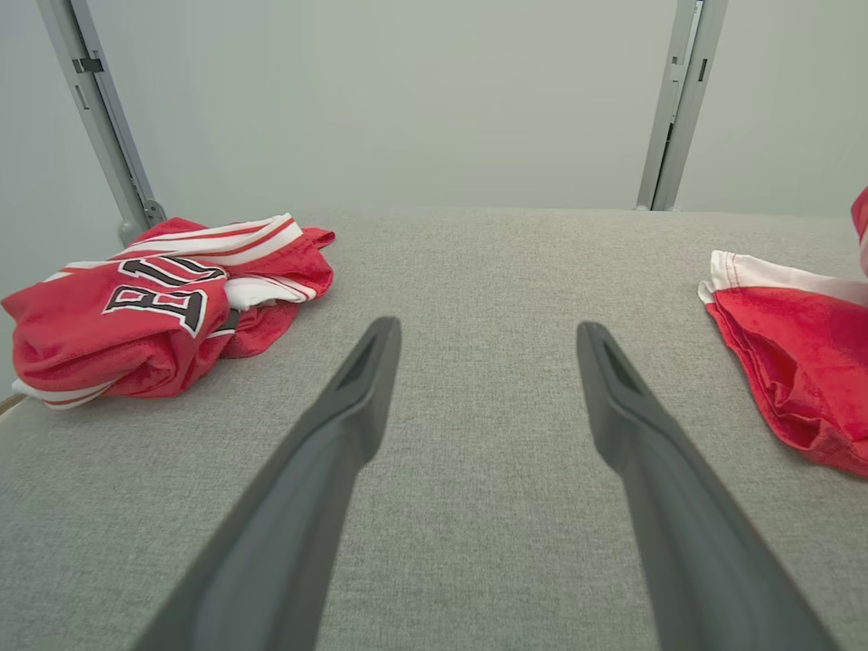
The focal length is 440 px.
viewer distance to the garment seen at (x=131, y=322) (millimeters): 220
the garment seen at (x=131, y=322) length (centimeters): 24.7
